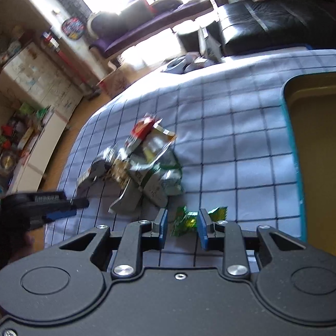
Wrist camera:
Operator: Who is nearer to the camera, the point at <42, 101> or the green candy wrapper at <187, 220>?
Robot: The green candy wrapper at <187, 220>
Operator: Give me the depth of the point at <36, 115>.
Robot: 183.6 centimeters
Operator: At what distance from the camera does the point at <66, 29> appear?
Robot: 174.2 centimeters
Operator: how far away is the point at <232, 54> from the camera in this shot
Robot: 84.2 centimeters
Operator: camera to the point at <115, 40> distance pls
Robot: 211.2 centimeters
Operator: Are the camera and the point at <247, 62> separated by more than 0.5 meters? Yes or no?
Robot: No
